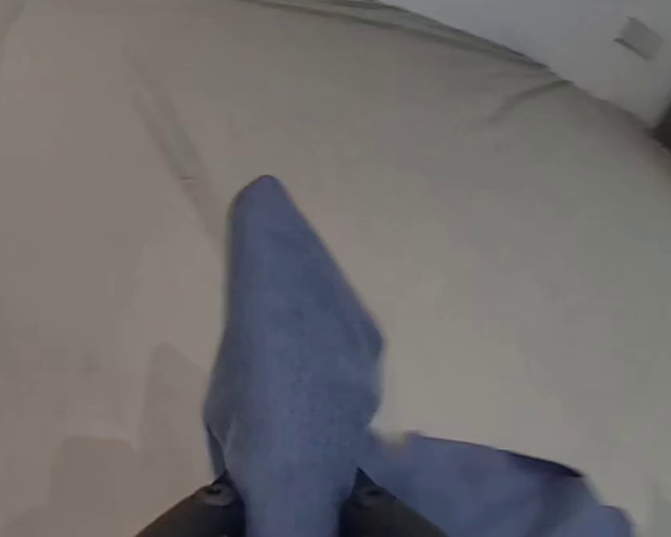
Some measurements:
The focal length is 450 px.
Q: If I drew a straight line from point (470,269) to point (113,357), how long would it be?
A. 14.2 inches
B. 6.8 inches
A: A
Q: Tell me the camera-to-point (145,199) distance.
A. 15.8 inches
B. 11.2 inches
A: A
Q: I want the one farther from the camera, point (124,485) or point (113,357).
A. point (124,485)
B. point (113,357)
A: B
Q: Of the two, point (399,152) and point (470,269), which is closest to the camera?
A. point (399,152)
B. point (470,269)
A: B
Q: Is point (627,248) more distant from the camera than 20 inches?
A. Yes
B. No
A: A
